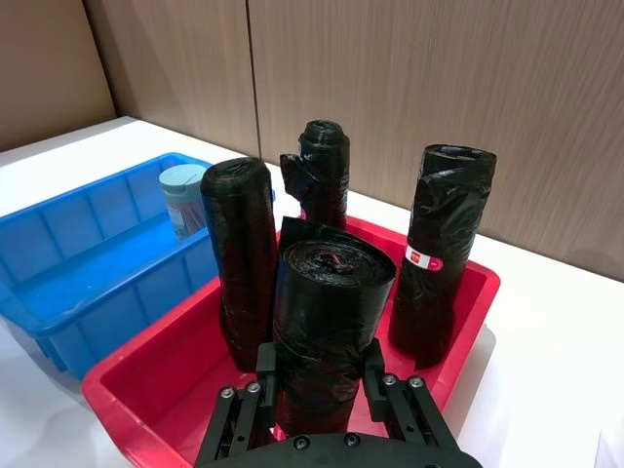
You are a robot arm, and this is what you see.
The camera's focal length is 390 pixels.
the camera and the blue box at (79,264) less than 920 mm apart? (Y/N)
Y.
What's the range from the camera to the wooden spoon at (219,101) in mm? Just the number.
Not visible.
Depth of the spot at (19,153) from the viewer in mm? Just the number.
649
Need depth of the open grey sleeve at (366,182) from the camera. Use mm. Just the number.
Not in the image.
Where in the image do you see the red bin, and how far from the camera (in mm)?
(147,385), 250 mm
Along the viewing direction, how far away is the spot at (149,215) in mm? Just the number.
471
